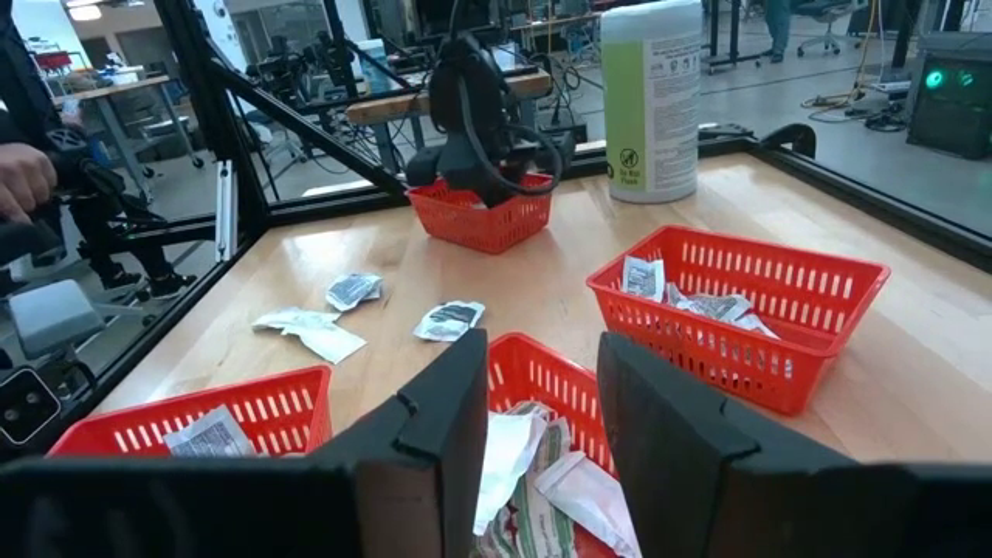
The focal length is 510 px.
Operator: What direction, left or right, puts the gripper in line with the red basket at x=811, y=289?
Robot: right
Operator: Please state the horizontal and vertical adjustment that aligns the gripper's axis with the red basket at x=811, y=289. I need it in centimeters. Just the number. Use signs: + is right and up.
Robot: (20.5, -7.1)
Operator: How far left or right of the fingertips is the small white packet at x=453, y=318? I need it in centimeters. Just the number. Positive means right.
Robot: -5.0
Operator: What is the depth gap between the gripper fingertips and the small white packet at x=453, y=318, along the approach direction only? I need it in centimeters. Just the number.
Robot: 30.5
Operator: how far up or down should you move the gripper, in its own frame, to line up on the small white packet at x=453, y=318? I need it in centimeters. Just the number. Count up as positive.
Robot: -12.9
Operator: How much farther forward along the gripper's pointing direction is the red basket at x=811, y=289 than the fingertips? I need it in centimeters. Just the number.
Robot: 22.6
